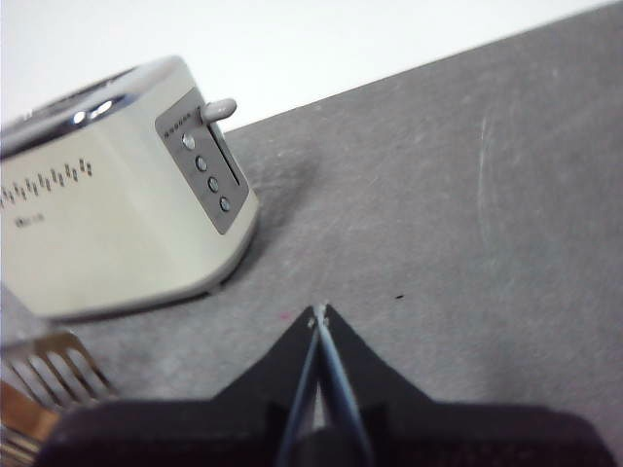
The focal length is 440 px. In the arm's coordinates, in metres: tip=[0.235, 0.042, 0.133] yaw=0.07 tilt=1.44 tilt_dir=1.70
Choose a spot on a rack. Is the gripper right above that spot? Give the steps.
Rack: at (54, 370)
Going straight down, the gripper lands: below the image
Error right in the image: about -0.257 m
Error up in the image: about 0.152 m
Image right, in the arm's axes = (cos(yaw), sin(yaw)) = (cos(0.07), sin(0.07)) = (0.998, 0.070)
Image up, in the arm's axes = (-sin(yaw), cos(yaw)) = (-0.070, 0.998)
Move = error right * image right + error up * image up = -0.257 * (0.998, 0.070) + 0.152 * (-0.070, 0.998) = (-0.267, 0.134) m
Target = tip + move = (0.235, 0.042) + (-0.267, 0.134) = (-0.032, 0.176) m
Length of the move = sqrt((-0.267)^2 + 0.134^2) = 0.299 m
Lined up (within 0.02 m)? 0.299 >= 0.02, so no
